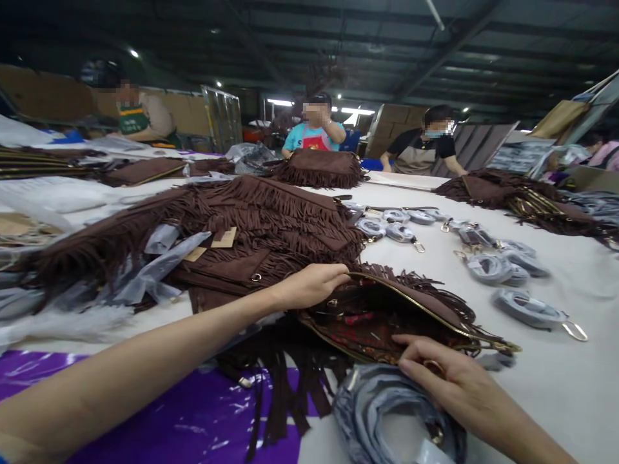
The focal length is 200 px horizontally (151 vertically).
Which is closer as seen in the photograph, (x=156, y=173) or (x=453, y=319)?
(x=453, y=319)

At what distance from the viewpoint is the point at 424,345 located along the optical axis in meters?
0.238

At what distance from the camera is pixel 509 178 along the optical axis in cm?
98.6

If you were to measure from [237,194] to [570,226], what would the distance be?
1.302 meters

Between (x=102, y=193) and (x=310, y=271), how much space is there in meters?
0.769

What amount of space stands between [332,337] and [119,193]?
2.741ft

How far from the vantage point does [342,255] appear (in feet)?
1.559

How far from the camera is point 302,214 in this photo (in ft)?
1.701

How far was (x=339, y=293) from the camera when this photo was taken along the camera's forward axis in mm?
313

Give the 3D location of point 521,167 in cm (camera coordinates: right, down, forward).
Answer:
(234.3, -94.8, 212.6)

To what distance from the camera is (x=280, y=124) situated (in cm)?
66.8

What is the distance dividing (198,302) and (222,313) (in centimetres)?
16.8

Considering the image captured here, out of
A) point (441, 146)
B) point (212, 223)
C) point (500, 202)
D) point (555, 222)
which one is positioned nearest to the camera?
point (212, 223)

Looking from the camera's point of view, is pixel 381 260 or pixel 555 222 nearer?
pixel 381 260

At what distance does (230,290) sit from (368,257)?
323 millimetres

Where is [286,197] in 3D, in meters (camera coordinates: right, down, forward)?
(-0.058, -0.119, 0.531)

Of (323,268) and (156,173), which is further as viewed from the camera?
(156,173)

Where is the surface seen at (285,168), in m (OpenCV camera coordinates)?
(-0.120, -0.422, 1.023)

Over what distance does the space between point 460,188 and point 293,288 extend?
1.297 metres

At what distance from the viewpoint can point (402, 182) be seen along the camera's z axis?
1.245m

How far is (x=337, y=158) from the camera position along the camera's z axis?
98.0cm

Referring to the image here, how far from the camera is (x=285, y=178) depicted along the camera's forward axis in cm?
100.6

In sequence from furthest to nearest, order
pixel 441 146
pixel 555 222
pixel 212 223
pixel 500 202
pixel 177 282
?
1. pixel 441 146
2. pixel 500 202
3. pixel 555 222
4. pixel 212 223
5. pixel 177 282
